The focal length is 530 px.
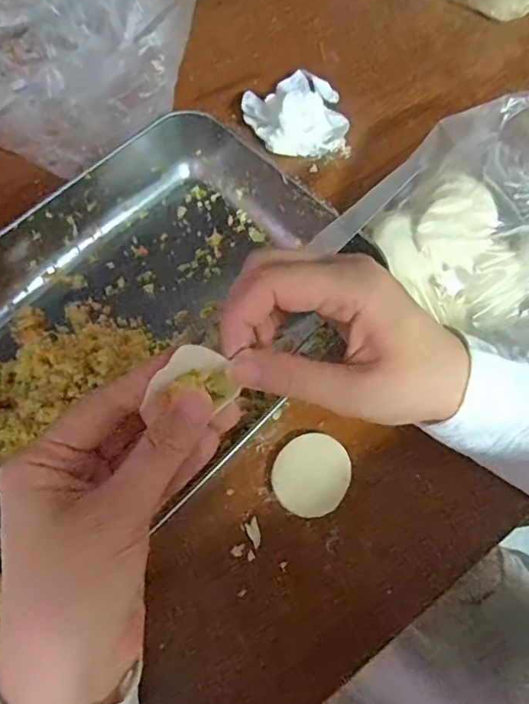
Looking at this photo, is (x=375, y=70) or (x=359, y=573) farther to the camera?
(x=375, y=70)

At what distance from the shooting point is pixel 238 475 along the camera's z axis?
0.323 meters

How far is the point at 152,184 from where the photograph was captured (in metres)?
0.385

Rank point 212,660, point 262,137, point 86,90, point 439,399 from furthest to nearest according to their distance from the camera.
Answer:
1. point 262,137
2. point 86,90
3. point 212,660
4. point 439,399

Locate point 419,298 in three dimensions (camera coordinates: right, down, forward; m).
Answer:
(0.097, -0.034, 0.338)

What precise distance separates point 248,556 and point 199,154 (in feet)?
0.915

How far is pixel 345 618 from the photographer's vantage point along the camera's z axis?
30.0 centimetres

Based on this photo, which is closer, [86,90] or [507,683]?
[507,683]

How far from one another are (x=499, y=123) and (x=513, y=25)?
174mm

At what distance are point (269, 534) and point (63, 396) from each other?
141 millimetres

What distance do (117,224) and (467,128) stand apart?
10.27 inches

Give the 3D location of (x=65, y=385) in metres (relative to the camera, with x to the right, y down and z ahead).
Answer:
(-0.108, 0.018, 0.285)

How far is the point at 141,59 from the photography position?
1.148 ft

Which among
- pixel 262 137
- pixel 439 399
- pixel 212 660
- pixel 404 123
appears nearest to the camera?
pixel 439 399

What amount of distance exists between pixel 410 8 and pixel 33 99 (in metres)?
0.349

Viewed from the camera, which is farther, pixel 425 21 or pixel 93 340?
pixel 425 21

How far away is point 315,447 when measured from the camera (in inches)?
12.48

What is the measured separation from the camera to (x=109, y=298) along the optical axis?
358 millimetres

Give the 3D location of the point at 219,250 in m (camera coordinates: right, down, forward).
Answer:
(-0.032, -0.072, 0.378)

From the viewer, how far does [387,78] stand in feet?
1.499

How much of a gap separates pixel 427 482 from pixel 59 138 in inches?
13.16

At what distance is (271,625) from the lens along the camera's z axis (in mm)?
296

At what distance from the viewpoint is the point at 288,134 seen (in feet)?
1.325
